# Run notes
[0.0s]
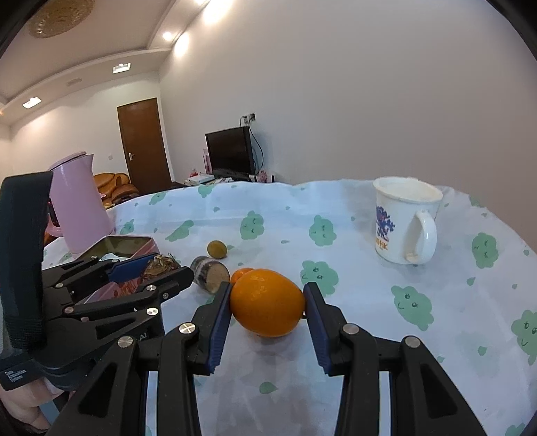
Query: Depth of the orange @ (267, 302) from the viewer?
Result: ~9.6 cm
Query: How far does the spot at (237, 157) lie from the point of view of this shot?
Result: ~189.4 cm
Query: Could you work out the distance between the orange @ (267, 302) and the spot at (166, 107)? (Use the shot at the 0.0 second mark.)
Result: ~430.2 cm
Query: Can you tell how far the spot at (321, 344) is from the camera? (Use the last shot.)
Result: ~7.2 cm
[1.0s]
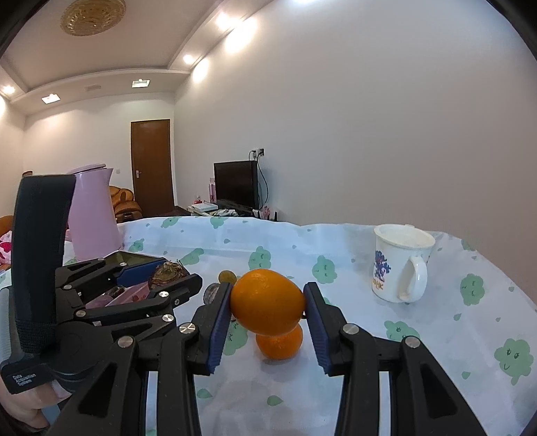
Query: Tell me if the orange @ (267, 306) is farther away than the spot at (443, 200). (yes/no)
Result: no
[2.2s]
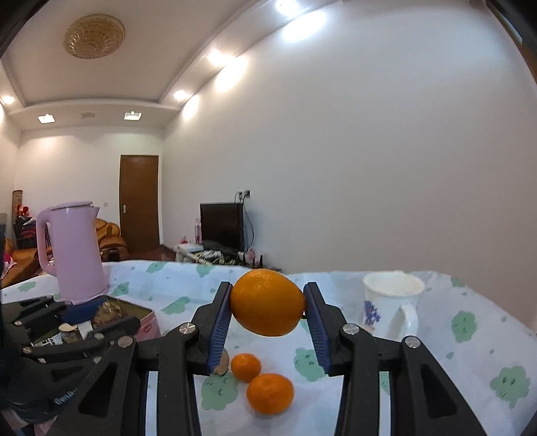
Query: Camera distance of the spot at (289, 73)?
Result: ~153.1 cm
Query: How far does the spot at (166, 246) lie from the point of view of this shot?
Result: ~388.7 cm
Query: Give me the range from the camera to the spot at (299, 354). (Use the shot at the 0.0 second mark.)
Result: ~15.1 cm
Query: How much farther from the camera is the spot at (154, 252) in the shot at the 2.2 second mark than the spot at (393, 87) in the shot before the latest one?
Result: 278.9 cm
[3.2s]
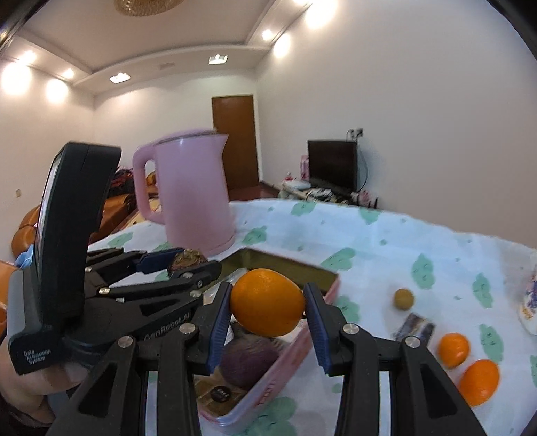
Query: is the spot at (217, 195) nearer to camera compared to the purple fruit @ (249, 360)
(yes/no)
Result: no
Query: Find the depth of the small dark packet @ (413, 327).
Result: ~14.8 cm
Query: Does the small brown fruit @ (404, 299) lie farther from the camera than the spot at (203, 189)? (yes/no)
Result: no
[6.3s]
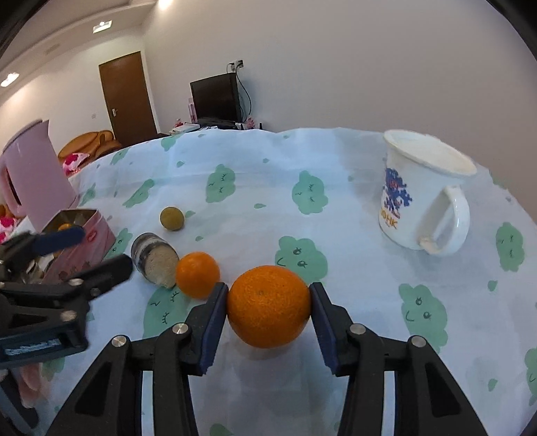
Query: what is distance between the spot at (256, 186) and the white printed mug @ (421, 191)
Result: ~19.9 cm
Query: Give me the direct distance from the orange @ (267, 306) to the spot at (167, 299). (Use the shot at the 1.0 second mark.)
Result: ~7.4 cm
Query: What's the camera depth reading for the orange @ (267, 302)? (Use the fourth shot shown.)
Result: ~9.5 cm
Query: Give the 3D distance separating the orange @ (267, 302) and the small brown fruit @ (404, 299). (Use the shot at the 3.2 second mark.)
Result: ~21.0 cm
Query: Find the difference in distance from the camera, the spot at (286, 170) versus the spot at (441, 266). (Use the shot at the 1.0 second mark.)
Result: ~142.2 cm
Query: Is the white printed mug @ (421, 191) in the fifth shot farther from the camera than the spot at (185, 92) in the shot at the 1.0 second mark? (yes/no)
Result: no
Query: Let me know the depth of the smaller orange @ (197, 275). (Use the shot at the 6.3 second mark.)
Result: ~14.3 cm
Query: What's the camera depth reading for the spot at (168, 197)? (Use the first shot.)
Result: ~45.3 cm
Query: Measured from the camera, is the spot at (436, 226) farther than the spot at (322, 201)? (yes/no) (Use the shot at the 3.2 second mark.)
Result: no
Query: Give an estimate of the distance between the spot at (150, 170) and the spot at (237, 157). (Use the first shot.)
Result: ~287.4 cm
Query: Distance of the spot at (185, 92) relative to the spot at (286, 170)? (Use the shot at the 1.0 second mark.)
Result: ~296.8 cm
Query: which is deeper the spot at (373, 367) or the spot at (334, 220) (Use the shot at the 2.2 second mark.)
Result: the spot at (334, 220)
